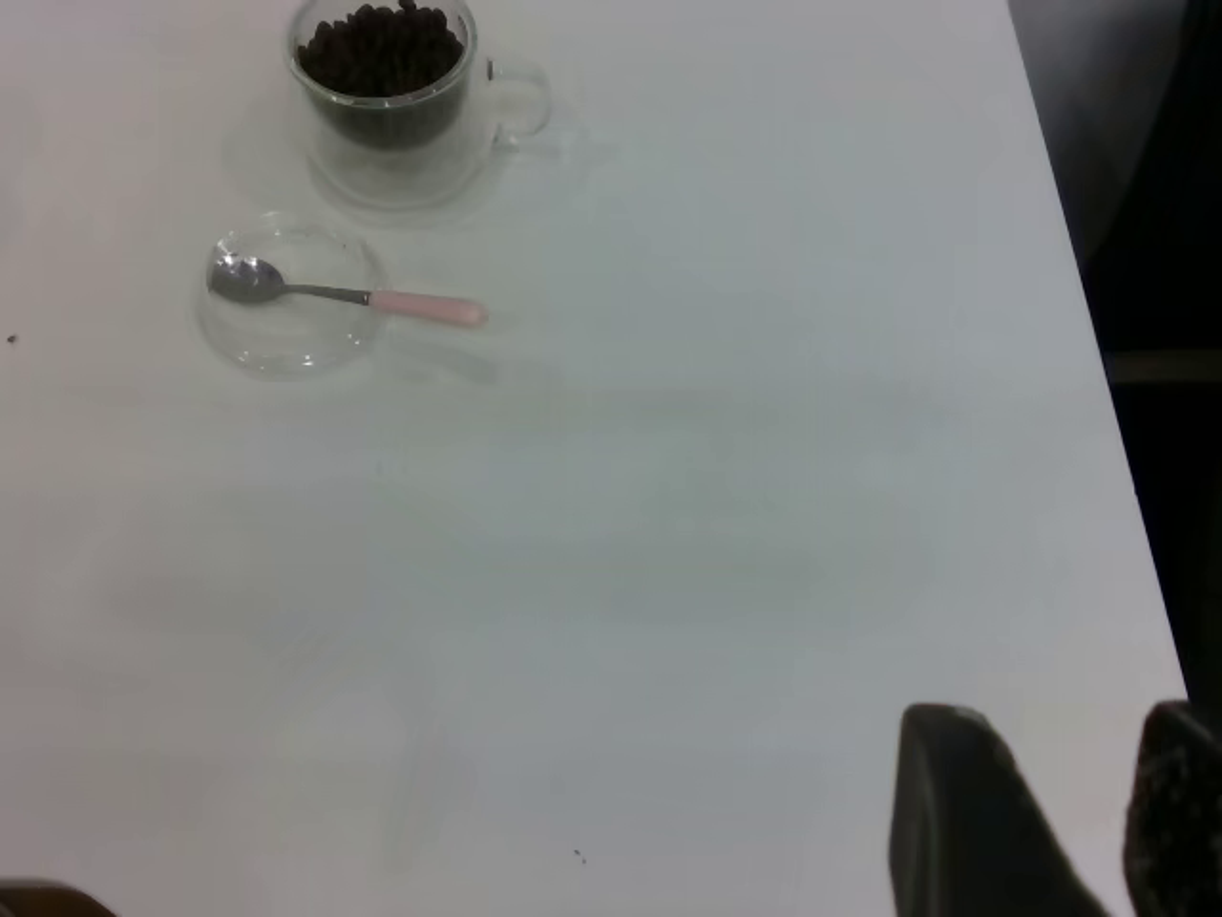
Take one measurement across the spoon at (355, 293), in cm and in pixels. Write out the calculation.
True size ≈ 13.1 cm
Endpoints: (208, 275), (483, 309)
Size in pixels = √((483 - 208)² + (309 - 275)²) = 277 px
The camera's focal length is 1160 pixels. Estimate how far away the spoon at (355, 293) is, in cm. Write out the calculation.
Depth = focal length · true size / size in pixels = 1160 · 13.1 / 277 = 54.9 cm
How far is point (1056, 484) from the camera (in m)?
0.518
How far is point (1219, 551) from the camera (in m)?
0.780
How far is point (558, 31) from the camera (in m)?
0.640
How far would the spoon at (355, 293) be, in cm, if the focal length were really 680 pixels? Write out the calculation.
Depth = focal length · true size / size in pixels = 680 · 13.1 / 277 = 32.2 cm
